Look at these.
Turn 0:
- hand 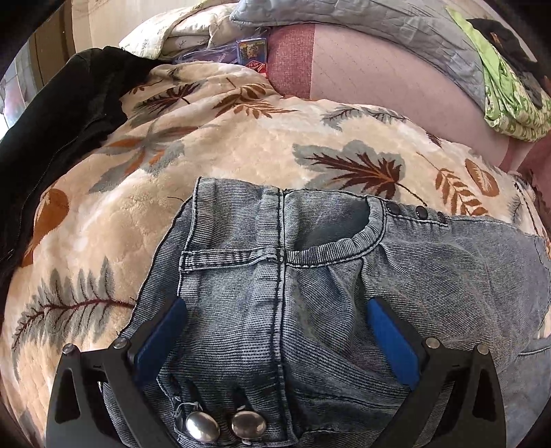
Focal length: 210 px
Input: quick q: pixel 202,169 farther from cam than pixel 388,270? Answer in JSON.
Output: {"answer": true}
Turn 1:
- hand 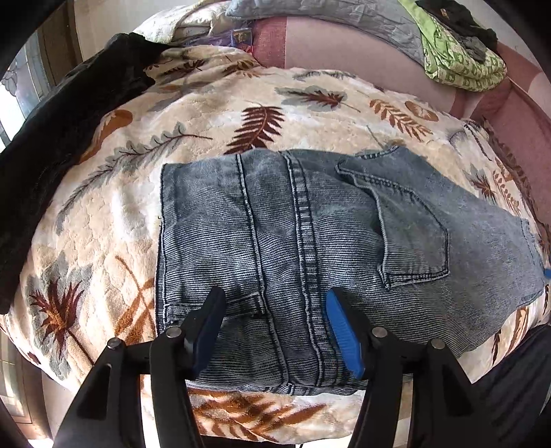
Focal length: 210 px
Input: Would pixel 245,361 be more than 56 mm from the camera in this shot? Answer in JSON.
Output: {"answer": true}
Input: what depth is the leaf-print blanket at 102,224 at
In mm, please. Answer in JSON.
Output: {"answer_mm": 155}
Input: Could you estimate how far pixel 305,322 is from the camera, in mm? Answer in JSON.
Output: {"answer_mm": 104}
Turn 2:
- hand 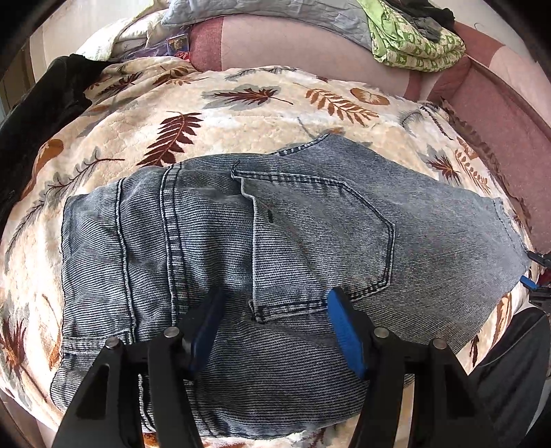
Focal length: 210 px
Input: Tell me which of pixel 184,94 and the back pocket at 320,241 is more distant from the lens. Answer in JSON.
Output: {"answer": "pixel 184,94"}
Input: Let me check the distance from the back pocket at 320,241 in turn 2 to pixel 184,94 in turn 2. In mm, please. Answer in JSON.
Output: {"answer_mm": 358}
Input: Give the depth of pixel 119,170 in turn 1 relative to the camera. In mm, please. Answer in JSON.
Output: {"answer_mm": 192}
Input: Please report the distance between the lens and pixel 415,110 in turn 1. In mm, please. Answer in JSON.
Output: {"answer_mm": 400}
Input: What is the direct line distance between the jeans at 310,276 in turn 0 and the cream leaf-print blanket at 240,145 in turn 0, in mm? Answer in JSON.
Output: {"answer_mm": 167}
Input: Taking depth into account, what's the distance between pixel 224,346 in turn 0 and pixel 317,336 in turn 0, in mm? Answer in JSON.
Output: {"answer_mm": 44}
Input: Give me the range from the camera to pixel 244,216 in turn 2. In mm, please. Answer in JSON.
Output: {"answer_mm": 121}
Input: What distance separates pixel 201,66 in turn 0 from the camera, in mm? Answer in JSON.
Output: {"answer_mm": 322}
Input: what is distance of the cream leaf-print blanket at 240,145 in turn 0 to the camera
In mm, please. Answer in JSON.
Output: {"answer_mm": 220}
